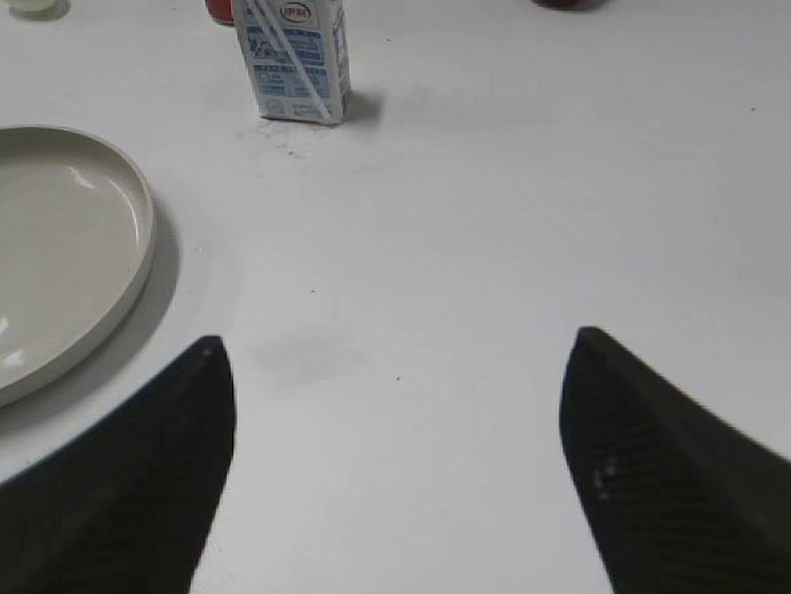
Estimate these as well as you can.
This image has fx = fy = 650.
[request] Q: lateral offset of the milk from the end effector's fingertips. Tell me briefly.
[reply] From here, 63 mm left.
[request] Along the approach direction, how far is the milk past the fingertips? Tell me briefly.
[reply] About 336 mm along the axis.
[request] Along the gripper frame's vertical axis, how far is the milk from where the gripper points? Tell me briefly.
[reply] Offset is 20 mm up.
